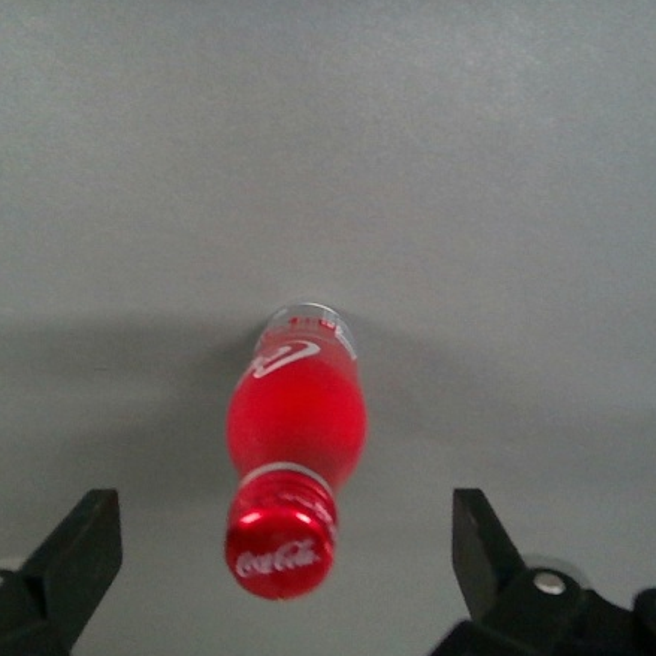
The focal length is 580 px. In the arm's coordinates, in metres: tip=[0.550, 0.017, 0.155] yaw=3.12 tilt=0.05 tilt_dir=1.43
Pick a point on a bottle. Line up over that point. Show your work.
Bottle: pixel (298, 407)
Spot straight below the gripper: (279, 500)
Gap right in the image ≈ 0.005 m
Gap up in the image ≈ 0.016 m
Image right, in the arm's axes = (cos(yaw), sin(yaw)) = (cos(3.12), sin(3.12)) = (-1.000, 0.022)
Image up, in the arm's axes = (-sin(yaw), cos(yaw)) = (-0.022, -1.000)
Move = gap right × image right + gap up × image up = 0.005 × (-1.000, 0.022) + 0.016 × (-0.022, -1.000) = (-0.005, -0.016) m
New position = tip + move = (0.550, 0.017) + (-0.005, -0.016) = (0.545, 0.001) m
Length of the move = √((-0.005)² + (-0.016)²) = 0.017 m
Lined up before the move (within 0.02 m)? 0.017 < 0.02, so yes
